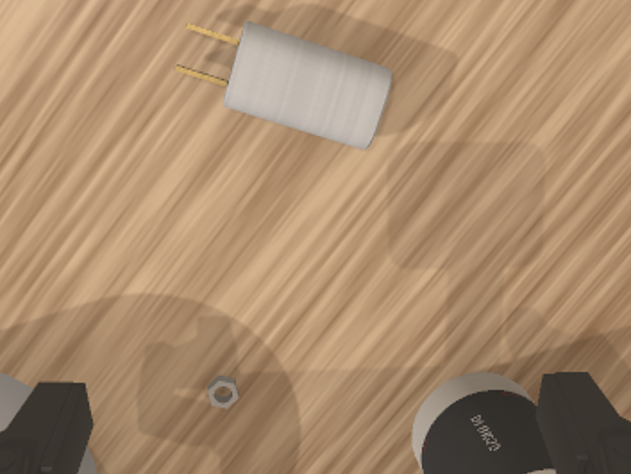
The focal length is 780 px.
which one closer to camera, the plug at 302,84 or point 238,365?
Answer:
Going with the plug at 302,84.
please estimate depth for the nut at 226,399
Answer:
That's 27.3 centimetres.
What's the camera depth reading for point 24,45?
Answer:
24.0 centimetres.
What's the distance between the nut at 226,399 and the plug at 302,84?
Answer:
Estimated: 11.3 centimetres.
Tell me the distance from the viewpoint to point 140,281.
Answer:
Close to 26.2 centimetres.
